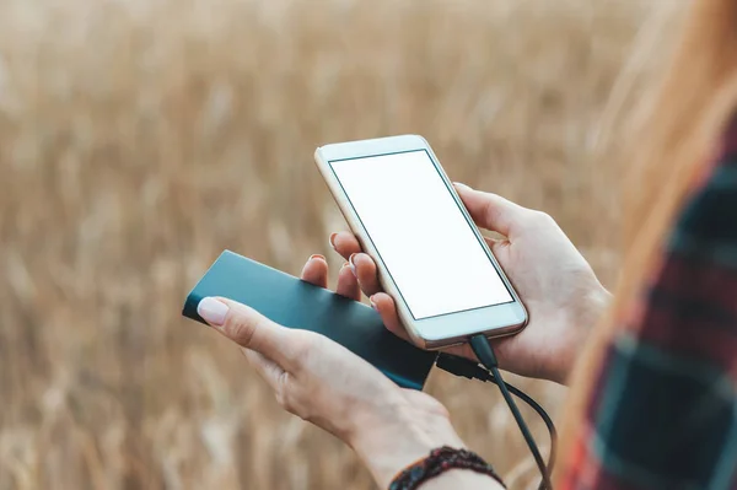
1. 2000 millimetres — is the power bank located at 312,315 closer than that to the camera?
Yes
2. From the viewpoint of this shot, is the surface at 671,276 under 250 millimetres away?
No
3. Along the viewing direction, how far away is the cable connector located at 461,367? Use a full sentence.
The cable connector located at 461,367 lies at roughly 845 millimetres from the camera.
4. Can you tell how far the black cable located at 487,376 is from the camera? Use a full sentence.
Along the camera's viewing axis, the black cable located at 487,376 is 839 millimetres out.
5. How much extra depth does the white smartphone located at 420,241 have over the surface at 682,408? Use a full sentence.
The white smartphone located at 420,241 is farther from the camera than the surface at 682,408 by 335 millimetres.
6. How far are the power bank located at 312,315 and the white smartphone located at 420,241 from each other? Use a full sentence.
The distance from the power bank located at 312,315 to the white smartphone located at 420,241 is 73 millimetres.
